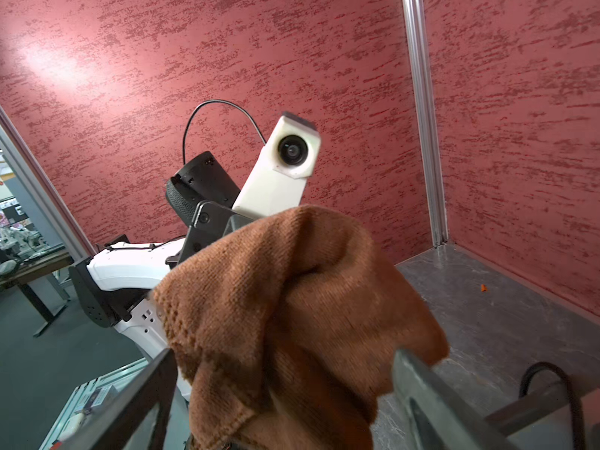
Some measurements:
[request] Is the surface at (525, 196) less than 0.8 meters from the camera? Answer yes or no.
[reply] Yes.
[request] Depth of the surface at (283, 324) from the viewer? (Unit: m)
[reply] It's about 0.106 meters away.
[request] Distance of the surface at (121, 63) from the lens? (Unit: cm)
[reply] Looks like 54.6 centimeters.
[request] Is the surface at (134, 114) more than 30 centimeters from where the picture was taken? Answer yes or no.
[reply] Yes.
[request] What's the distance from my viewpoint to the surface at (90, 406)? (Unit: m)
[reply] 0.672 meters, roughly.
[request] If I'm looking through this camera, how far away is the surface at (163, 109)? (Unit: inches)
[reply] Estimated at 23.5 inches.
